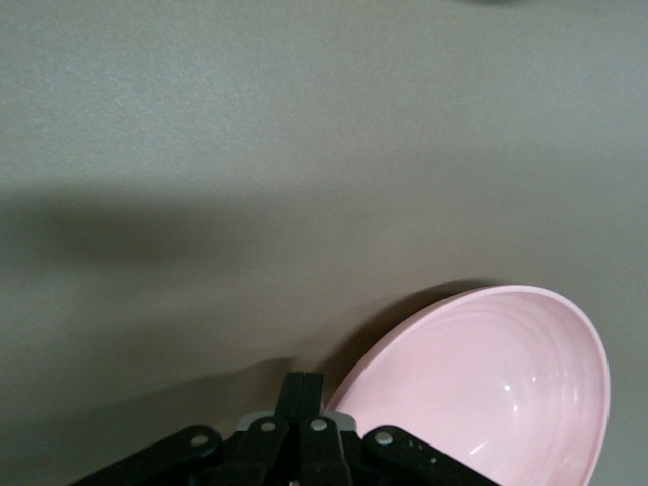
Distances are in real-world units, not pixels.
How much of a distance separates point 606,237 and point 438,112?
15.3 cm

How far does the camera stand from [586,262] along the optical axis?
0.25 m

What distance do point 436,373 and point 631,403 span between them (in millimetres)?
199

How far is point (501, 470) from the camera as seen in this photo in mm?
242

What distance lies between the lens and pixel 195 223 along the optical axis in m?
0.15

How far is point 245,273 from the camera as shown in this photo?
163 millimetres

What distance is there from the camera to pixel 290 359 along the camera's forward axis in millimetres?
178

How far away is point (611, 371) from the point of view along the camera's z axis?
0.910 feet

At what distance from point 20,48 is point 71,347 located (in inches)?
4.00

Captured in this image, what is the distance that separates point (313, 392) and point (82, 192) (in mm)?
108

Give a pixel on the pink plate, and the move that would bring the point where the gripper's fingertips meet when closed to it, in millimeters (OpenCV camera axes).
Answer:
(496, 396), offset (110, 25, 65)

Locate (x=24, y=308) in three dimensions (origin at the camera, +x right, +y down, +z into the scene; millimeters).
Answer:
(-105, 21, 135)

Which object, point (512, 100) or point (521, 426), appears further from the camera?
point (521, 426)

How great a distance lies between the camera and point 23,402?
0.14 metres

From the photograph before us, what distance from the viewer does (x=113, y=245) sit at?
0.14m

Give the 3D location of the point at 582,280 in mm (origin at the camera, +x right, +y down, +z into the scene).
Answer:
(163, 21, 248)

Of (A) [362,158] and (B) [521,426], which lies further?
(B) [521,426]

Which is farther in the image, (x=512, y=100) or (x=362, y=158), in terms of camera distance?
(x=512, y=100)
